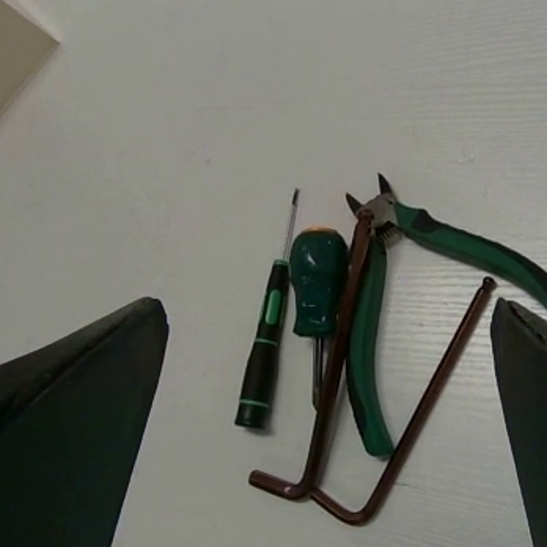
Suppose the thin brown hex key at (362, 516) moved straight down the image without any sideways drift. Would it end up in the left half of the frame? No.
If the camera pans left, will the thin brown hex key at (362, 516) drift toward the middle of the frame? No.
